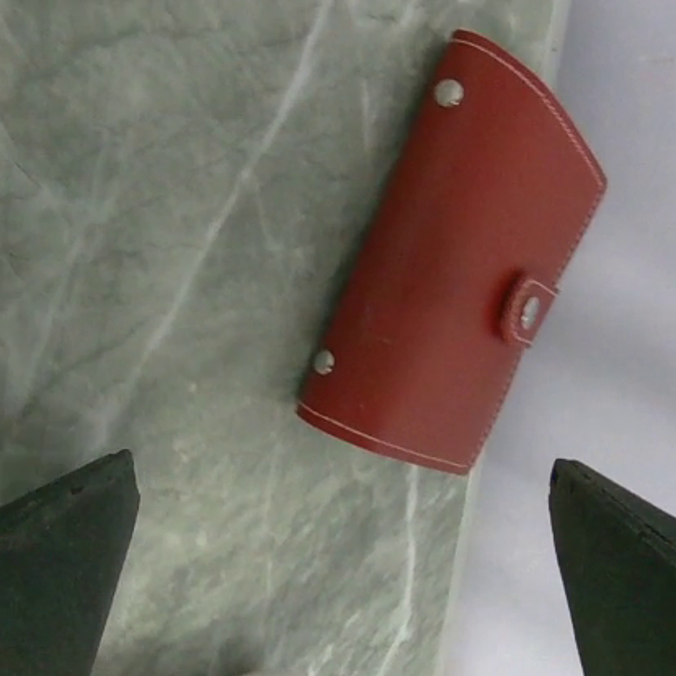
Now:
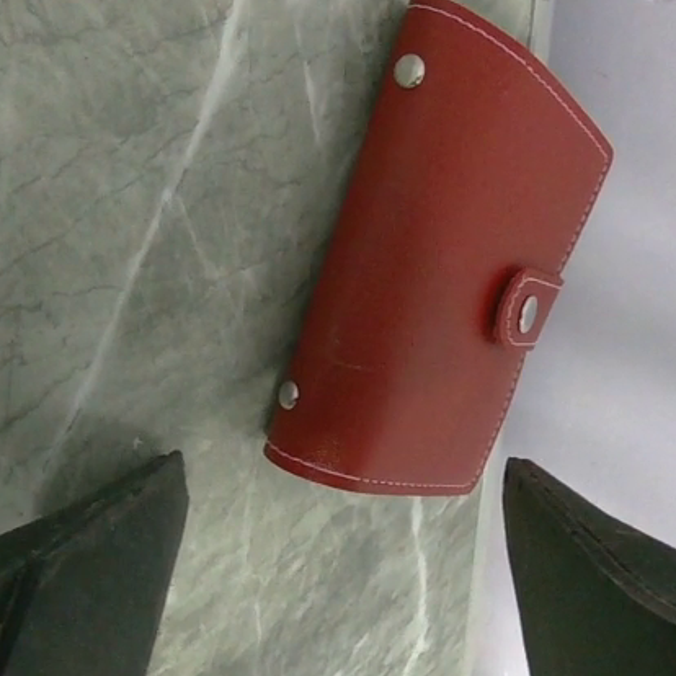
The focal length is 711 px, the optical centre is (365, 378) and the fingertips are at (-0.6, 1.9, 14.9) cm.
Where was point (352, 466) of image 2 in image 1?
[374, 430]
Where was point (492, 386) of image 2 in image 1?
[492, 377]
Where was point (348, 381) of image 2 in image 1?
[377, 353]
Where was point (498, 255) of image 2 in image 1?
[508, 258]
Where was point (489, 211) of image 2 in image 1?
[503, 216]
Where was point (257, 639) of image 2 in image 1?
[266, 596]
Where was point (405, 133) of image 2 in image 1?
[440, 144]
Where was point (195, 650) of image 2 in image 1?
[214, 596]
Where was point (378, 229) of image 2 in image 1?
[411, 223]
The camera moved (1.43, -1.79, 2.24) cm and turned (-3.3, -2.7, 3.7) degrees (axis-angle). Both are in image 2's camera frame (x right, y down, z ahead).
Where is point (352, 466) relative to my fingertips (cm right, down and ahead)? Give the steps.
Match in image 1: (374, 430)
Lens distortion: small
With the camera's turn undone = (374, 430) rotated by (3.3, 2.7, -3.7) degrees = (409, 387)
Disparity in y = 387 - 466 = -79 px
Pixels from centre = 387 - 378 = 9 px
Depth = (focal length * move down - pixels from centre * move ahead) / disparity = (711 * (-1.79) - 9 * 2.24) / (-79) = (-1272.69 - 20.16) / (-79) = -1292.85 / (-79) = 16.4 cm
Right of the camera = (x - centre x) * depth / focal length = (352 - 365) * 16.4 / 711 = -0.3 cm
Down from the camera = (y - centre y) * depth / focal length = (466 - 378) * 16.4 / 711 = 2.0 cm
From the fingertips = (right, down, depth) - fingertips = (-0.3, 2.0, 16.4) - (-0.6, 1.9, 14.9) = (0.3, 0.1, 1.5) cm
Would closing now pinch that exact spot? maybe
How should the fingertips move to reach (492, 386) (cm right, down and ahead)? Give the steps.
Match in image 1: (492, 377)
Lens distortion: small
With the camera's turn undone = (492, 377) rotated by (3.3, 2.7, -3.7) degrees = (526, 326)
Disparity in y = 326 - 386 = -60 px
Pixels from centre = 326 - 378 = -52 px
Depth = (focal length * move down - pixels from centre * move ahead) / disparity = (711 * (-1.79) - (-52) * 2.24) / (-60) = (-1272.69 - (-116.48)) / (-60) = -1156.21 / (-60) = 19.3 cm
Right of the camera = (x - centre x) * depth / focal length = (492 - 365) * 19.3 / 711 = 3.4 cm
Down from the camera = (y - centre y) * depth / focal length = (386 - 378) * 19.3 / 711 = 0.2 cm
From the fingertips = (right, down, depth) - fingertips = (3.4, 0.2, 19.3) - (-0.6, 1.9, 14.9) = (4.0, -1.7, 4.4) cm
Would closing now pinch that exact spot? no
